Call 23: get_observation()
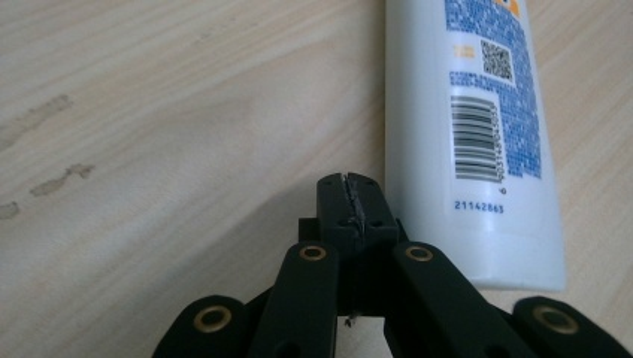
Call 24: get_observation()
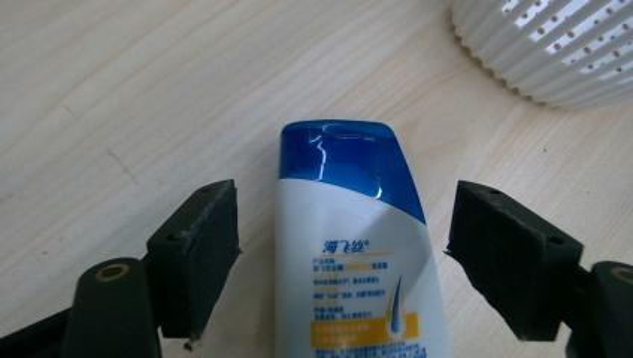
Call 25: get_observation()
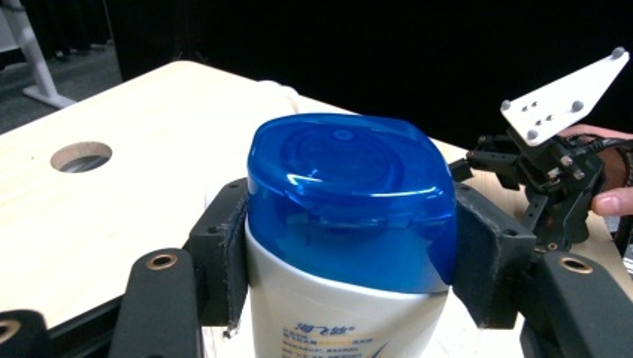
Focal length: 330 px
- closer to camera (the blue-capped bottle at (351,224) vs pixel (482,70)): the blue-capped bottle at (351,224)
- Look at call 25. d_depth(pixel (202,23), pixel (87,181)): 96.3 centimeters
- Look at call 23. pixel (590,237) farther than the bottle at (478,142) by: 3.3 centimeters
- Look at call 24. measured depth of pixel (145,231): 12.9 centimeters
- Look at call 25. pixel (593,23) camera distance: 63.9 centimeters
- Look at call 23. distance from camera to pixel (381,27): 14.7 centimeters
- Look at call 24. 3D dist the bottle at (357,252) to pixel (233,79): 9.5 centimeters
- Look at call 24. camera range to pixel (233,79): 14.5 centimeters
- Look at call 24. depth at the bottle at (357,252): 10.0 centimeters
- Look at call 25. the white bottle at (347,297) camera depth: 7.4 centimeters
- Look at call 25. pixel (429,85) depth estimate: 86.6 centimeters
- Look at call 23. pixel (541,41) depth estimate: 16.2 centimeters
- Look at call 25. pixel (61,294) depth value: 20.8 centimeters
